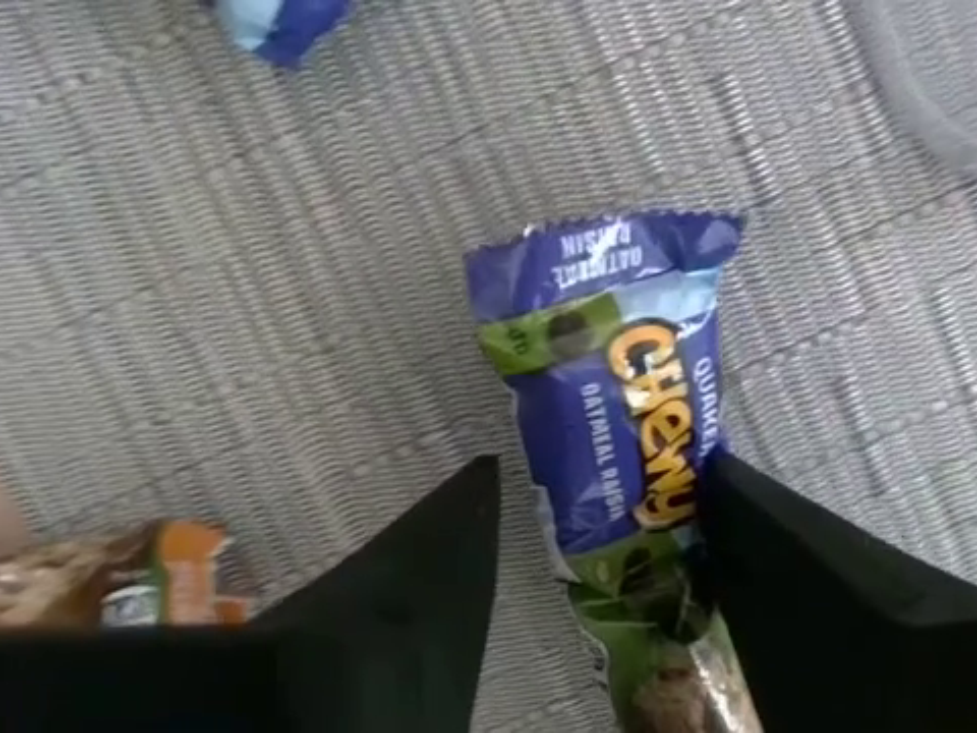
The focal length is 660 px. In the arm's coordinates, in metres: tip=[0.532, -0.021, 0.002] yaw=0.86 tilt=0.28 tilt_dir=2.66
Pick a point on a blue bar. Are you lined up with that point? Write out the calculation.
Blue bar: at (619, 440)
Spot straight below the gripper: (601, 480)
Gap right in the image ≈ 0.002 m
Gap up in the image ≈ 0.012 m
Image right, in the arm's axes = (cos(yaw), sin(yaw)) = (cos(0.86), sin(0.86)) = (0.652, 0.758)
Image up, in the arm's axes = (-sin(yaw), cos(yaw)) = (-0.758, 0.652)
Move = gap right × image right + gap up × image up = 0.002 × (0.652, 0.758) + 0.012 × (-0.758, 0.652) = (-0.008, 0.009) m
Goal = tip + move = (0.532, -0.021) + (-0.008, 0.009) = (0.524, -0.012) m
Length of the move = √((-0.008)² + 0.009²) = 0.012 m
Lined up (within 0.02 m)? 0.012 < 0.02, so yes
